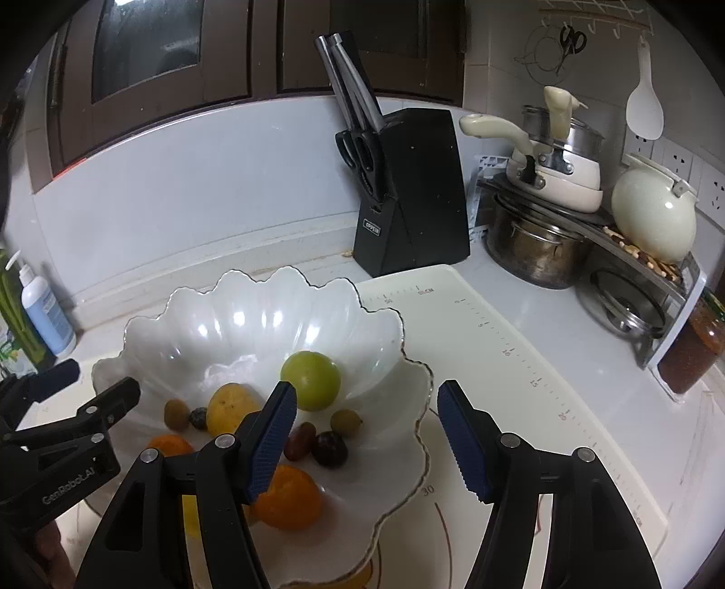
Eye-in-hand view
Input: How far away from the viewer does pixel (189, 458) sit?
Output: 6.6 cm
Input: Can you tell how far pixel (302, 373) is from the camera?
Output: 19.9 cm
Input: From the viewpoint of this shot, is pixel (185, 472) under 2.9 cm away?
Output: no
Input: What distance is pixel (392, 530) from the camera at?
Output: 15.2 cm
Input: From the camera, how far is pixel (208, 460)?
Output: 6.2 cm
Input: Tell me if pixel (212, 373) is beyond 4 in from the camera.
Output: yes
